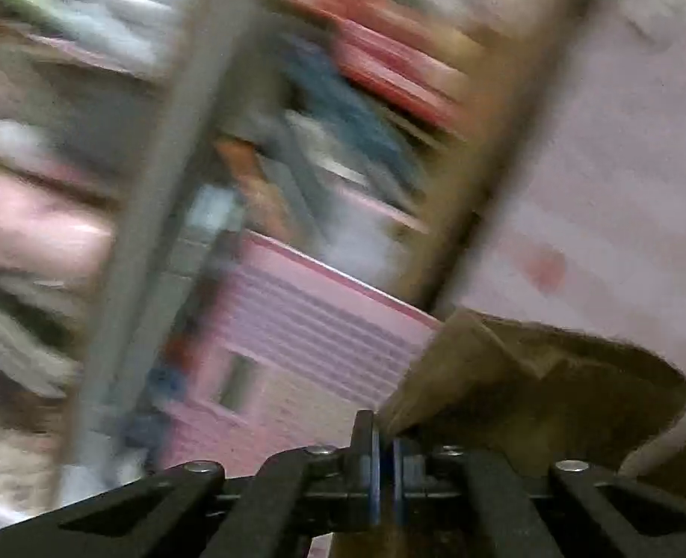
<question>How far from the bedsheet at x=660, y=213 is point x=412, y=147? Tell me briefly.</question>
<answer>~28.3 centimeters</answer>
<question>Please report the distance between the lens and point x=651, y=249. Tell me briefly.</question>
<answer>Roughly 32.1 centimeters from the viewpoint.</answer>
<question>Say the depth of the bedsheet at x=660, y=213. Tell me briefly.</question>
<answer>It's about 32.1 centimeters away.</answer>
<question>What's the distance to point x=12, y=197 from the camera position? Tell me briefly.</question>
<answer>That's 44.1 centimeters.</answer>
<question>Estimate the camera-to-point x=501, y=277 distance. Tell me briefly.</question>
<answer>47.4 centimeters, roughly.</answer>
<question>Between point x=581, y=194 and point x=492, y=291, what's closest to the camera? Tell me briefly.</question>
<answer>That's point x=581, y=194.</answer>
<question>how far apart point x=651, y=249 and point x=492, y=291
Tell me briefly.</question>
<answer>Straight line: 17.5 centimeters.</answer>
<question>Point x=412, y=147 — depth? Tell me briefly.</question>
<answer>It's roughly 55.1 centimeters from the lens.</answer>
